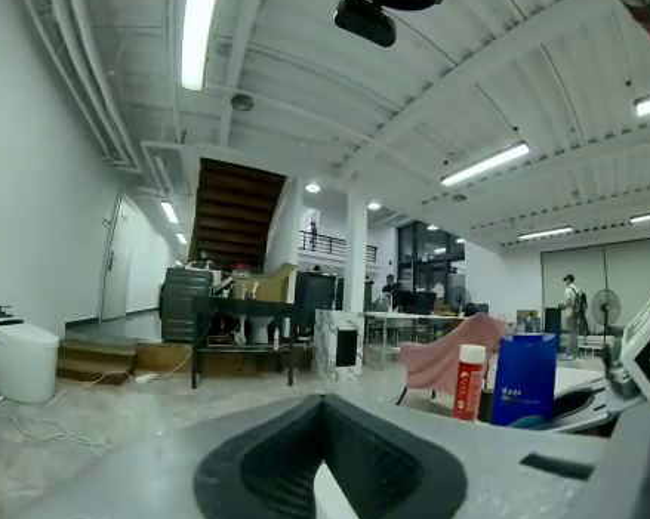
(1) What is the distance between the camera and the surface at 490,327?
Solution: 1.2 m
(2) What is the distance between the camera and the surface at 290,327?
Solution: 2.2 m
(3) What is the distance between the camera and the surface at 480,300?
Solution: 5.8 m
